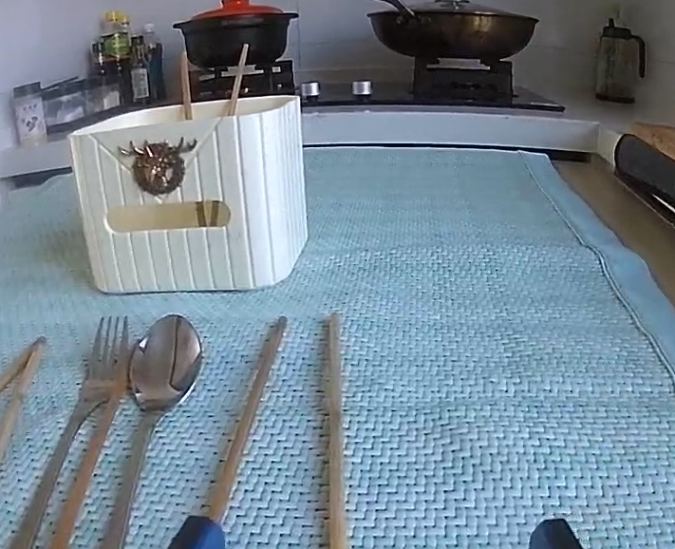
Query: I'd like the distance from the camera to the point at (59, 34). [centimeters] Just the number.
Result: 112.6
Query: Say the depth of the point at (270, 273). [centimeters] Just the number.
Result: 41.5
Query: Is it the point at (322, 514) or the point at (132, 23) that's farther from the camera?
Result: point at (132, 23)
